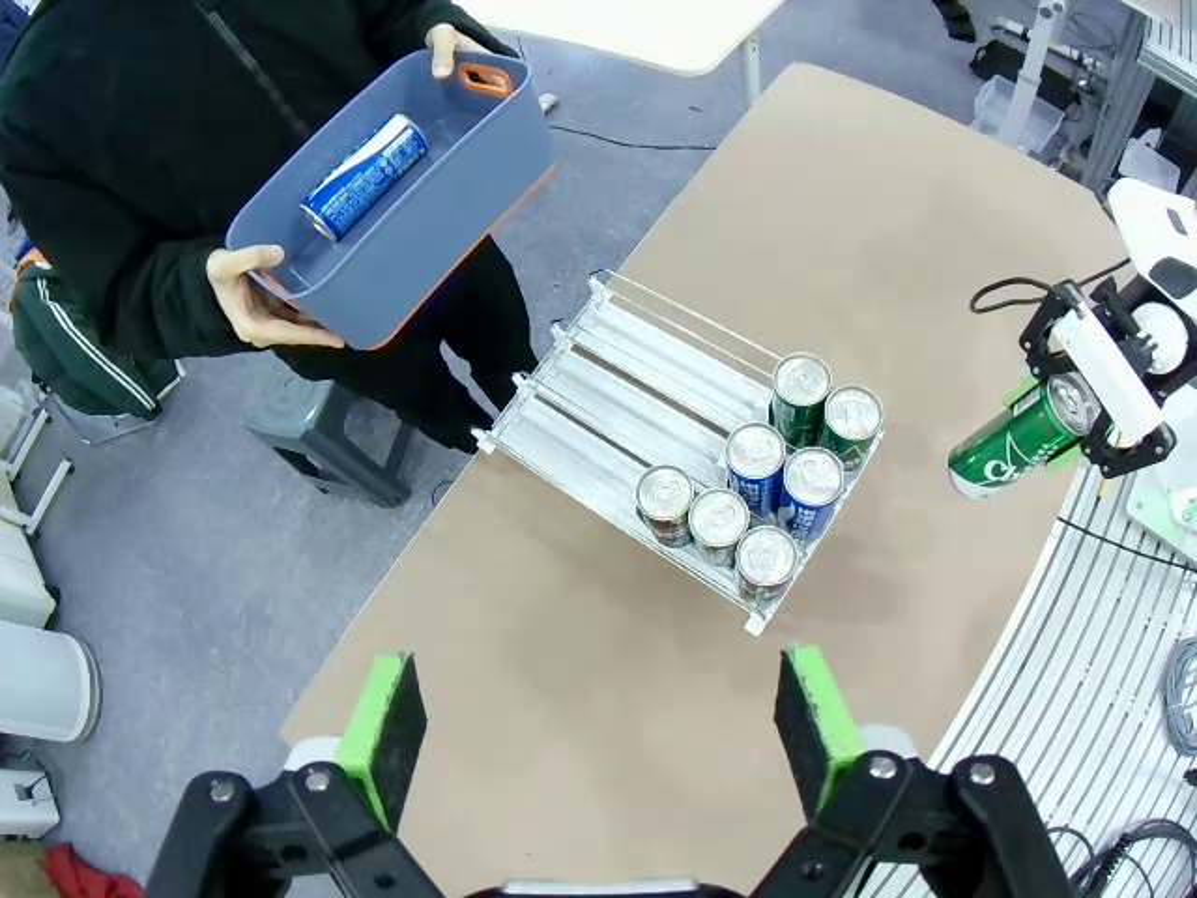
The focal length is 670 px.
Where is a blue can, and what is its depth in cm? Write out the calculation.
Pixel: (754, 444)
Edge pixels: (728, 470), (780, 470)
Span in the image = 780 - 728 = 52 px
Actual span ~ 4.4 cm
Distance from the camera = focal length * actual span / span in the image = 670 * 4.4 / 52 = 56.7 cm
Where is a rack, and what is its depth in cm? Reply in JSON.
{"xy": [646, 384], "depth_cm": 75.3}
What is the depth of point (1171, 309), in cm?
26.0
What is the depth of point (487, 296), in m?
1.056
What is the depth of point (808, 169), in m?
0.813
